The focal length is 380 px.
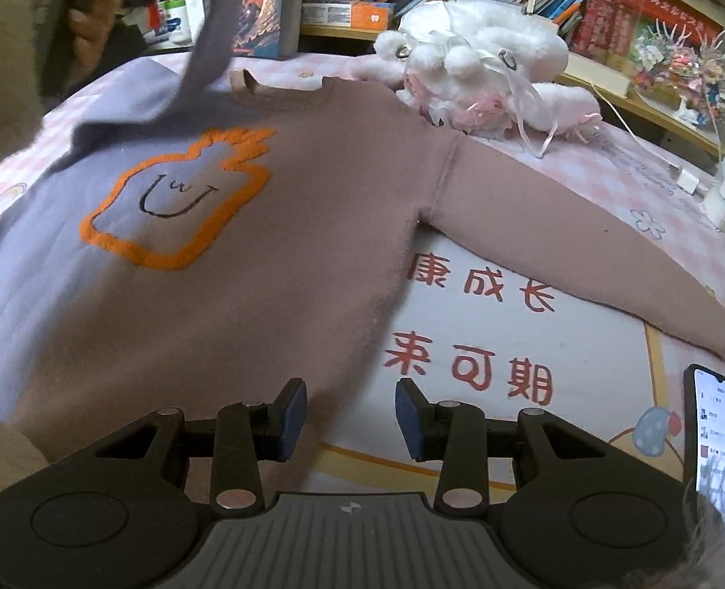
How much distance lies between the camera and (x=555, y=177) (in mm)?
321

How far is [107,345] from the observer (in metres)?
0.19

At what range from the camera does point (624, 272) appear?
0.789ft

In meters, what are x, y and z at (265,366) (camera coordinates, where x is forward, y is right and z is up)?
(0.188, -0.049, -0.036)

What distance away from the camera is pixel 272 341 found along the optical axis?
0.646ft

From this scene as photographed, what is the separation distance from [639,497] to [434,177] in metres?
0.28

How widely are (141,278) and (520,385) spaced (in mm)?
235

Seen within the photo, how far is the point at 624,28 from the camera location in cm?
37.2

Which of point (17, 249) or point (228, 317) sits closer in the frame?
point (228, 317)

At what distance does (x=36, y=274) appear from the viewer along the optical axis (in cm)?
21.4

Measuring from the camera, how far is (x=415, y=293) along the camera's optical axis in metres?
0.23

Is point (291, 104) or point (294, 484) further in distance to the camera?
point (291, 104)

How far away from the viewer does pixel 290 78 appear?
0.44m

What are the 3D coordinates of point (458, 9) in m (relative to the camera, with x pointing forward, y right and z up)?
(0.276, 0.091, 0.263)

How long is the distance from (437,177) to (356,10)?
0.39 metres

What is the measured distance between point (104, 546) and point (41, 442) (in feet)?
0.59

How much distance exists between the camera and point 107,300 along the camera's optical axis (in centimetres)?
20.4

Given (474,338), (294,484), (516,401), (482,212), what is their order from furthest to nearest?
(482,212) → (474,338) → (516,401) → (294,484)

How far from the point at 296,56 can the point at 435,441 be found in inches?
22.62

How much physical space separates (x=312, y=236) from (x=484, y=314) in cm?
11.8

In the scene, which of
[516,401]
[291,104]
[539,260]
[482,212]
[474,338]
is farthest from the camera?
[291,104]

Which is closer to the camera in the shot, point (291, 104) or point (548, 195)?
point (548, 195)

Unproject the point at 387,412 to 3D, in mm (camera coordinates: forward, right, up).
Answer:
(182, 12, -57)
